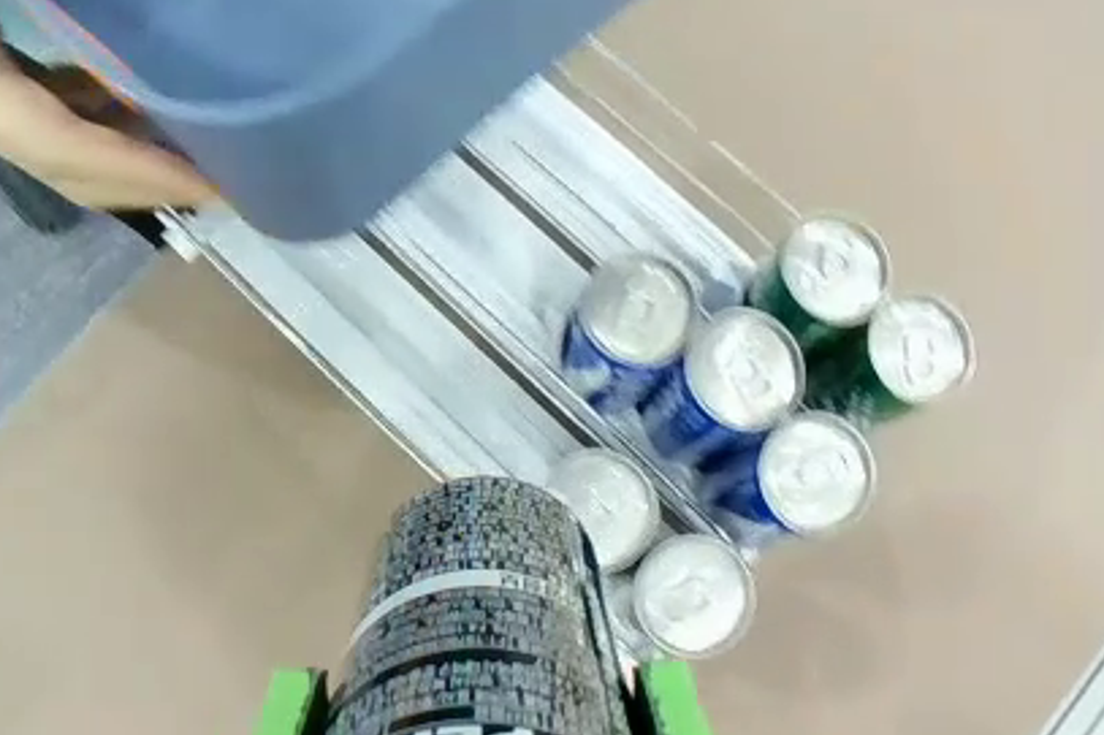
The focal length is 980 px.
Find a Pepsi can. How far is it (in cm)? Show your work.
Pixel: (627, 326)
Edge pixels: (575, 307), (677, 358)
Size in pixels = √((677 - 575)² + (358 - 307)²) = 114 px
True size ≈ 4.9 cm
Depth = focal length · true size / size in pixels = 980 · 4.9 / 114 = 42.1 cm
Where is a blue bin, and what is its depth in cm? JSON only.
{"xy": [321, 23], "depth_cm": 31.0}
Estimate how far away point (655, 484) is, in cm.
53.1
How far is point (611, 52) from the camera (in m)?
0.586
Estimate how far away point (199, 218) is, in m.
0.568
